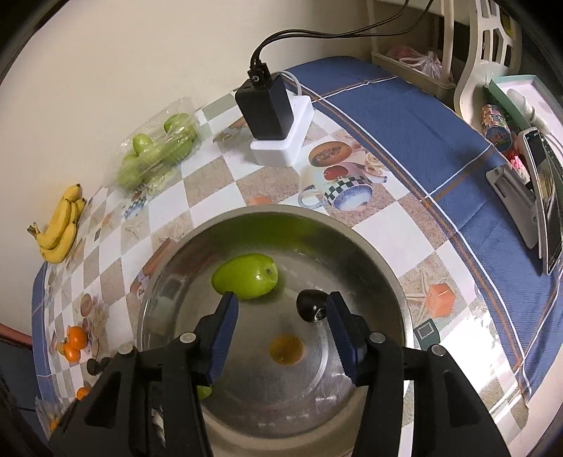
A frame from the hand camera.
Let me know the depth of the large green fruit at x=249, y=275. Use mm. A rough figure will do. 162
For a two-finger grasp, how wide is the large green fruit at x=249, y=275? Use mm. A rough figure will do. 35
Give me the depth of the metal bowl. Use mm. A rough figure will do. 144
